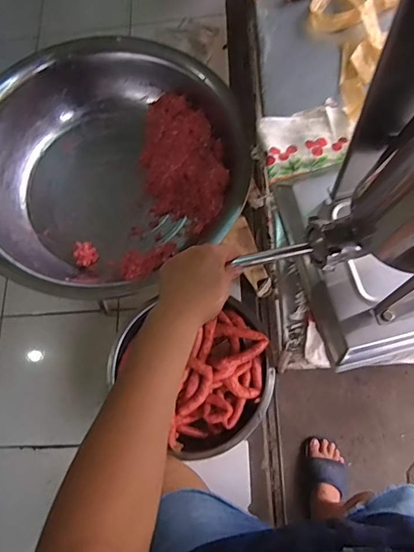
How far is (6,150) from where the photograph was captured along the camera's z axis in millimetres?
976

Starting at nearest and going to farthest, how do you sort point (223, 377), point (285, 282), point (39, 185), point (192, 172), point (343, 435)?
point (285, 282) < point (192, 172) < point (39, 185) < point (223, 377) < point (343, 435)

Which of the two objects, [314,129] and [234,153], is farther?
[234,153]

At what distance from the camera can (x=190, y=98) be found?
98.0 cm

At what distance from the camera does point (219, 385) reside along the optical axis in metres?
1.121

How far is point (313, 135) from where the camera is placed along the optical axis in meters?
0.692

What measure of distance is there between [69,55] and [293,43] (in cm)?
49.7

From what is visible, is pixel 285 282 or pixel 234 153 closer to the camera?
pixel 285 282

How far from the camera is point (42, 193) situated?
1.008m

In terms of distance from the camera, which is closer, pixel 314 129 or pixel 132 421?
pixel 132 421

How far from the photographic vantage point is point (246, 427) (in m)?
1.120

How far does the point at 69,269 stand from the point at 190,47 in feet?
3.726

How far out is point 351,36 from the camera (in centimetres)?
74.6

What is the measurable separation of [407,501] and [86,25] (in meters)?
2.147

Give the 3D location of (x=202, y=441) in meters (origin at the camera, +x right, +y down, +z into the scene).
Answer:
(-0.010, 0.453, 1.169)

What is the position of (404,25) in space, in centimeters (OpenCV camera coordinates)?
(16.8, -21.3, 34.7)

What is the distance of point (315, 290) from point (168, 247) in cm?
40.3

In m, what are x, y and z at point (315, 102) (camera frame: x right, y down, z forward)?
(0.197, -0.315, 0.749)

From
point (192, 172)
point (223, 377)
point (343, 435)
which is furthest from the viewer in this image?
point (343, 435)

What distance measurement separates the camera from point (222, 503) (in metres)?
0.637

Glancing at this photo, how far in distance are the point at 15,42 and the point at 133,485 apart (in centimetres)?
197.8

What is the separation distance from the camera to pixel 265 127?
712mm

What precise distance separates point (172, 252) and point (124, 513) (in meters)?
0.653
